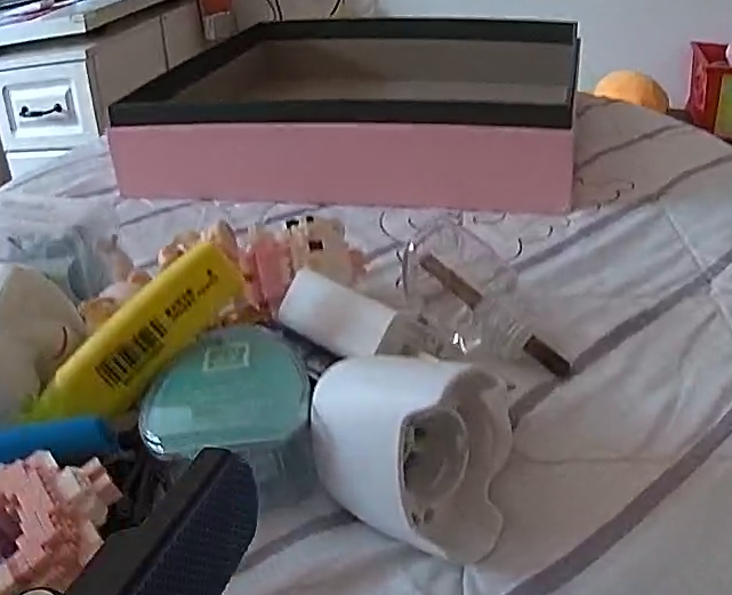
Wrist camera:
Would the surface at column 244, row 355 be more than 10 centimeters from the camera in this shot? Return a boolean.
true
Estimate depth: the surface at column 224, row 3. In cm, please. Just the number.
149.3
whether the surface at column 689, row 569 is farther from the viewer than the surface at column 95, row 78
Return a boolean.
false
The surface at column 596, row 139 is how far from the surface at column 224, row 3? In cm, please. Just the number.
129.0
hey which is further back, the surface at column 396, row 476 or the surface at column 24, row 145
surface at column 24, row 145
